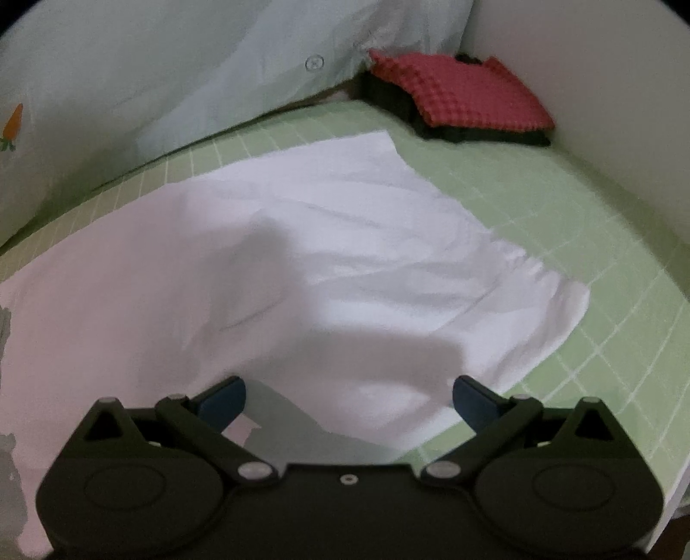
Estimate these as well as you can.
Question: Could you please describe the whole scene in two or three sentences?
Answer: A crumpled white cloth is spread over a pale green surface patterned with light crossing lines. A red checkered, cushion-like item with a dark underside sits in the far corner, and a pale fabric with a small carrot design is behind on the left. The two dark fingers of a gripper are visible at the bottom.

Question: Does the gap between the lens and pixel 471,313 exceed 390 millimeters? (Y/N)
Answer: N

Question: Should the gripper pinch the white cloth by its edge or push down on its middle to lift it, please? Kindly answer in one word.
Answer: Edge

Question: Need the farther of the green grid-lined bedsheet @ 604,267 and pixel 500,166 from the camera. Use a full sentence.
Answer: Depth comparison of the green grid-lined bedsheet @ 604,267 and pixel 500,166: the farther is pixel 500,166.

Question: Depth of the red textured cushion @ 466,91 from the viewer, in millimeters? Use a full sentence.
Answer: As far as I can tell, the red textured cushion @ 466,91 is 372 millimeters from the camera.

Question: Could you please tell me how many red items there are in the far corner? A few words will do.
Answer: Just one red item.

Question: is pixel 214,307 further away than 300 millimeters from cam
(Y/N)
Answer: N

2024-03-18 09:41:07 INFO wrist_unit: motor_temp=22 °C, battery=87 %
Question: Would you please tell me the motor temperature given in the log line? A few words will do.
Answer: It is 22 °C.

